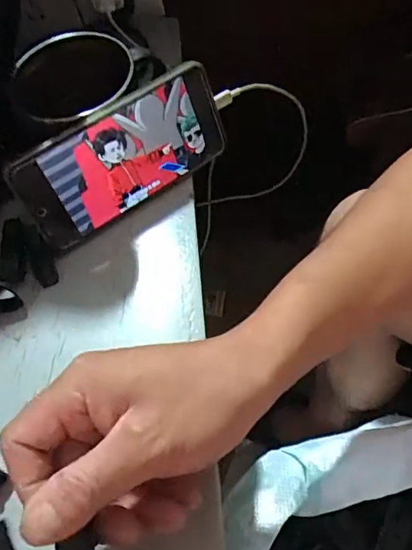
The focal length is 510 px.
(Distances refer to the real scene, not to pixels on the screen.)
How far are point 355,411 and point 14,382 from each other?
1.256 ft

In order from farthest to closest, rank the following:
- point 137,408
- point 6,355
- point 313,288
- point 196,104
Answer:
point 196,104
point 6,355
point 313,288
point 137,408

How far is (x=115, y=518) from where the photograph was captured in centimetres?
23.8

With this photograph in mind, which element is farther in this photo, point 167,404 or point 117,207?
point 117,207

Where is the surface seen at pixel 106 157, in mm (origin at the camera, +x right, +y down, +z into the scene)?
(-71, -84, 371)

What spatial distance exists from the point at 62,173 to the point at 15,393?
0.498 ft

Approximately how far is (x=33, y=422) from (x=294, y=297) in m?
0.14

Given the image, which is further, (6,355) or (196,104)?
(196,104)

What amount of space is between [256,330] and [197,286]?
112 mm

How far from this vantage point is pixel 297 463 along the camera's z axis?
0.39 metres

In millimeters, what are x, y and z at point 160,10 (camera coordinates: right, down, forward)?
(-48, -278, 547)

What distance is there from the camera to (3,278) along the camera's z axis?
37.6 centimetres

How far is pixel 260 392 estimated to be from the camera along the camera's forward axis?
0.24 m

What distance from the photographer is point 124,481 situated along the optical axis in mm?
218

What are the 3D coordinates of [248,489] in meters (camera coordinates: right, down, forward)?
(0.032, 0.162, 0.384)

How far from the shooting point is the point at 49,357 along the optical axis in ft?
1.14

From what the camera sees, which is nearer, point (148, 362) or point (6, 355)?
point (148, 362)

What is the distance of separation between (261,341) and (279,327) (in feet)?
0.04

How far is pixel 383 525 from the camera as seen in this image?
1.454 feet

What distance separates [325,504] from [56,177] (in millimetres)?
322

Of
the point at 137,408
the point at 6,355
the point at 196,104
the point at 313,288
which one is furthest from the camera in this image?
the point at 196,104

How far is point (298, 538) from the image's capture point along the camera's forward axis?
44.2 cm

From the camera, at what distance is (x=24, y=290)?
0.37m
